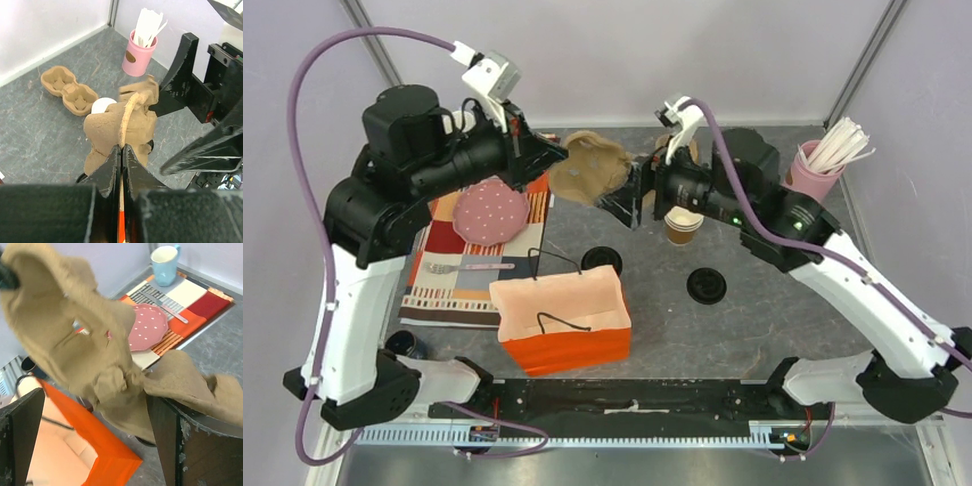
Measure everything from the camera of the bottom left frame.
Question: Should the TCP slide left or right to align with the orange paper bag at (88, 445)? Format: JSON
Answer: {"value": "left"}

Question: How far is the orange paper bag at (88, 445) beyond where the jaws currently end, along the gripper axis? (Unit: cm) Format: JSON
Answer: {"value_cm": 1.2}

